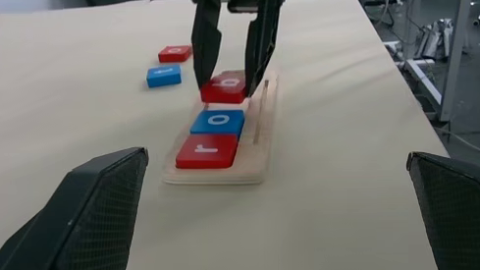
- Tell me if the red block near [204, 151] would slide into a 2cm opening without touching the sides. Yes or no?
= No.
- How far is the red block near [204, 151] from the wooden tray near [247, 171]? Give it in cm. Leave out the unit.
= 3.6
